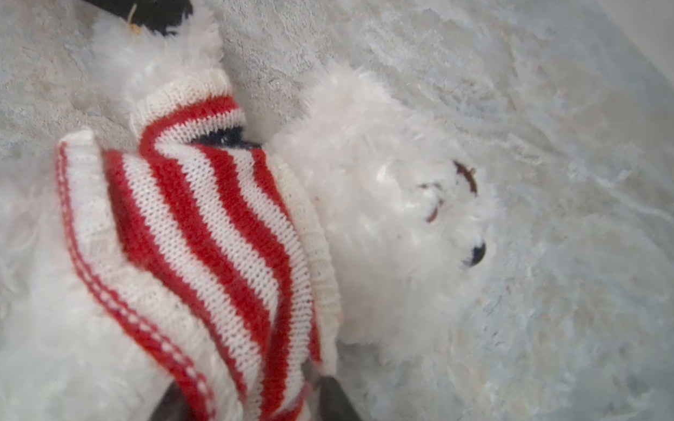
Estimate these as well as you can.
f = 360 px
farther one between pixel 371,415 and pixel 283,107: pixel 283,107
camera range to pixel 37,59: 18.4 centimeters
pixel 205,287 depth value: 9.5 centimeters
